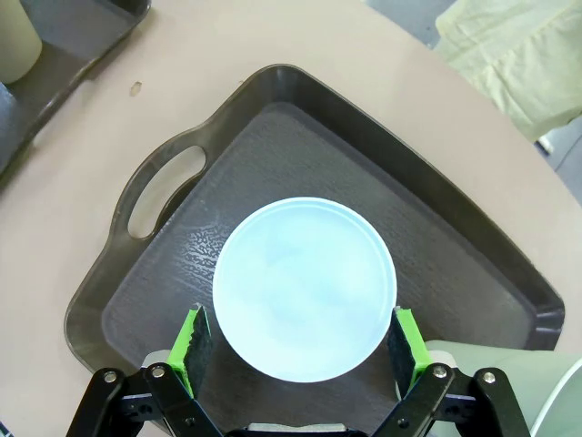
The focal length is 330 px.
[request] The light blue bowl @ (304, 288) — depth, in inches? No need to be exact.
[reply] 8 inches
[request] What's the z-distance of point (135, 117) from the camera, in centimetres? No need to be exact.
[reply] 25 centimetres
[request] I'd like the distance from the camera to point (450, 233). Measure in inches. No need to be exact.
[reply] 11 inches
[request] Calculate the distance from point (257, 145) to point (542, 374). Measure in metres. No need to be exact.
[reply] 0.24 metres
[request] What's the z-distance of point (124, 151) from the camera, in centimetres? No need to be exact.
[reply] 24 centimetres
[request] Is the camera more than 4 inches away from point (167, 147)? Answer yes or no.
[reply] yes
